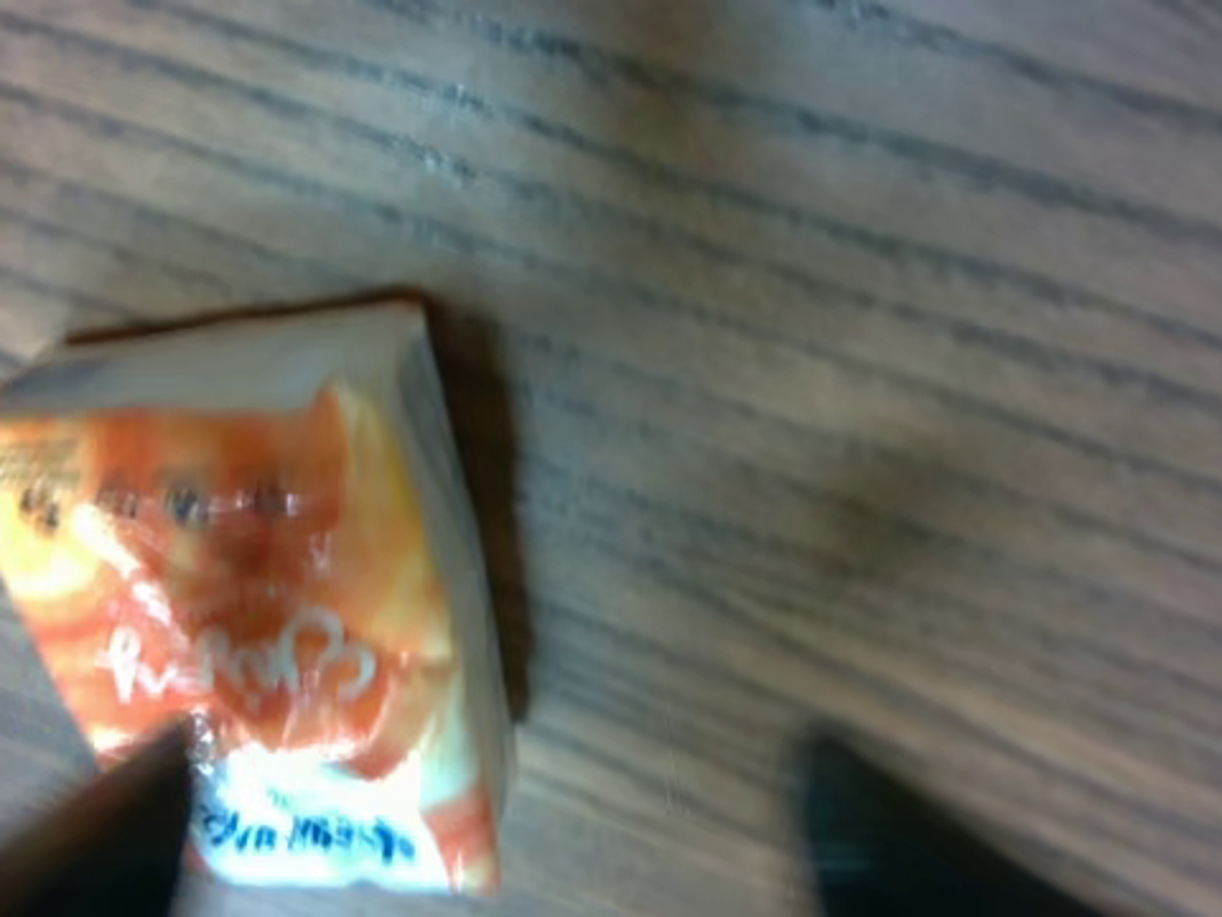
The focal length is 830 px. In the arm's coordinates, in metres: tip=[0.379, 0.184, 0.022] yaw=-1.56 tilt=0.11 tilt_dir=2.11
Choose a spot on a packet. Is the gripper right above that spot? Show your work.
Packet: pixel (204, 475)
Spot straight below the gripper: (500, 697)
Offset right in the picture ≈ -0.029 m
Offset up in the picture ≈ 0.035 m
Picture right, in the arm's axes = (cos(yaw), sin(yaw)) = (cos(-1.56), sin(-1.56)) = (0.011, -1.000)
Picture up, in the arm's axes = (-sin(yaw), cos(yaw)) = (1.000, 0.011)
Move = offset right × picture right + offset up × picture up = -0.029 × (0.011, -1.000) + 0.035 × (1.000, 0.011) = (0.035, 0.029) m
Target = tip + move = (0.379, 0.184) + (0.035, 0.029) = (0.414, 0.213) m
Distance to move = √(0.035² + 0.029²) = 0.045 m
Lined up (within 0.02 m)? 0.045 ≥ 0.02, so no
